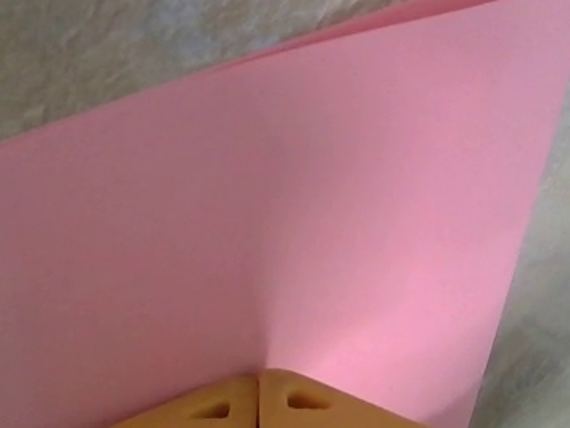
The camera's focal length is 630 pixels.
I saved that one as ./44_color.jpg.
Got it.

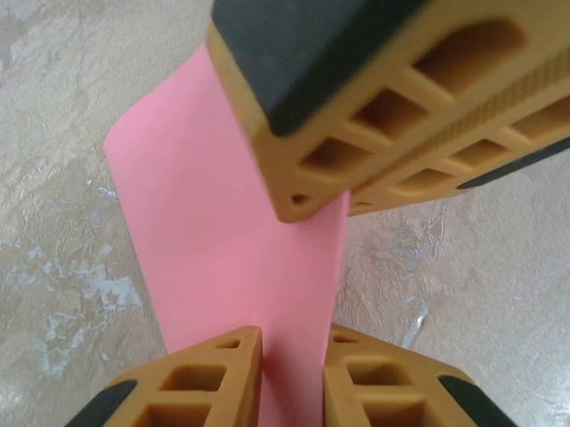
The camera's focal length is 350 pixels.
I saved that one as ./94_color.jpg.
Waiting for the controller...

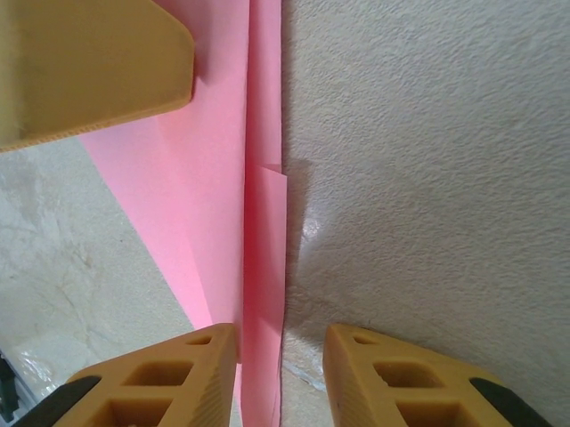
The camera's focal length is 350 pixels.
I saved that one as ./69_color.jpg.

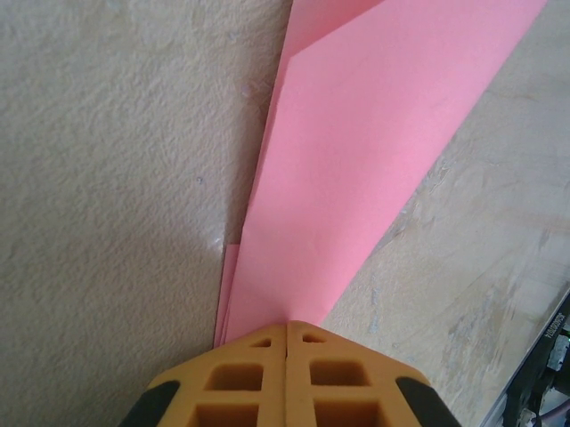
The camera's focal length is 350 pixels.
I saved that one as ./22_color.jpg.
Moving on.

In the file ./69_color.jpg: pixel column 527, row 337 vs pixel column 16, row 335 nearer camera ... pixel column 527, row 337
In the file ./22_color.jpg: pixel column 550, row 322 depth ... 36 centimeters
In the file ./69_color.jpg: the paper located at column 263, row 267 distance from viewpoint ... 10 centimeters
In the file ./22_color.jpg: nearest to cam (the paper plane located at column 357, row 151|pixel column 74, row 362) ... pixel column 74, row 362
